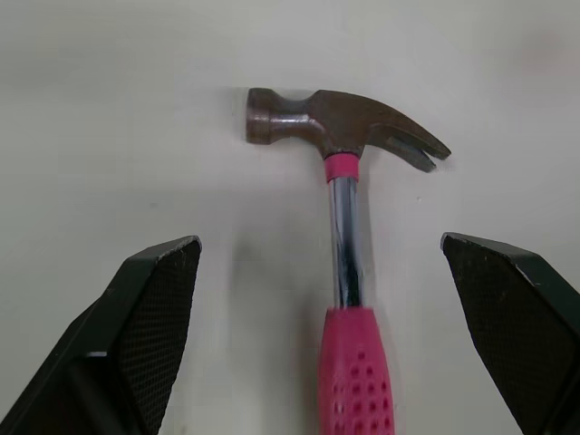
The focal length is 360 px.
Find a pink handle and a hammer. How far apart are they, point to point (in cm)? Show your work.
Pink handle: at (355, 399), depth ≈ 10.1 cm
Hammer: at (337, 121), depth ≈ 13.2 cm
Difference in the image plane ≈ 8.8 cm
Depth difference = 13.2 − 10.1 = 3.1 cm
Straight-line distance = √(difference in the image plane² + depth difference²) = √(8.8² + 3.1²) = 9.3 cm
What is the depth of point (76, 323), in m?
0.061
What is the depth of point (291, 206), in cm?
12.9
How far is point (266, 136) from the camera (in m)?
0.134
